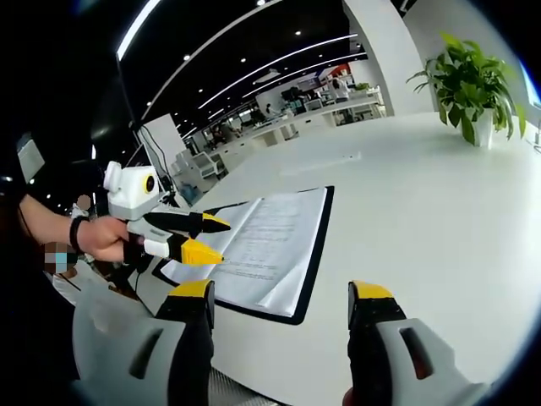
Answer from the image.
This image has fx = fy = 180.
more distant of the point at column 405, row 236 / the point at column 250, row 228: the point at column 250, row 228
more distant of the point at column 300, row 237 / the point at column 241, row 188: the point at column 241, row 188
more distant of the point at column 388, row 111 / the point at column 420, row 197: the point at column 388, row 111
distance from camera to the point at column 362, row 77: 474.9 cm
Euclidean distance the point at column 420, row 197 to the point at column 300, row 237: 23.7 cm
